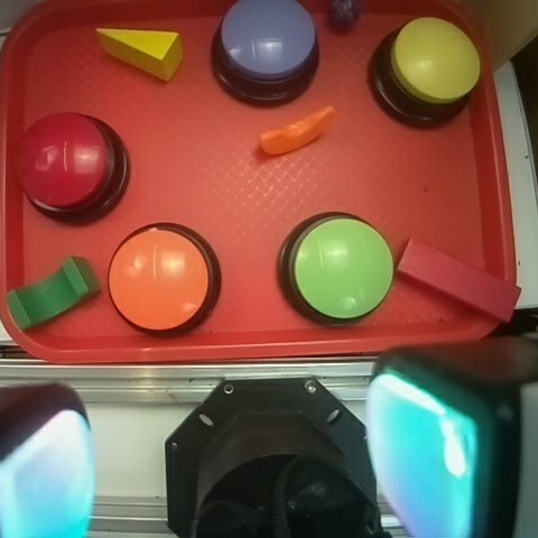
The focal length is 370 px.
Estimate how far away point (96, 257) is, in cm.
29.1
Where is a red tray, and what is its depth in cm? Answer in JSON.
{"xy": [231, 335], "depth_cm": 28.7}
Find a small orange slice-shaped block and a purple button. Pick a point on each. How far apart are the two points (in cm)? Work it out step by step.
Small orange slice-shaped block: at (296, 129), depth ≈ 27.7 cm
Purple button: at (266, 40), depth ≈ 27.0 cm
Difference across the image ≈ 7.0 cm
Depth difference = 27.7 - 27.0 = 0.7 cm
Straight-line distance = sqrt(difference across the image^2 + depth difference^2) = sqrt(7.0^2 + 0.7^2) = 7.0 cm
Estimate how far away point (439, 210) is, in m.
0.30
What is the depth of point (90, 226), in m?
0.29
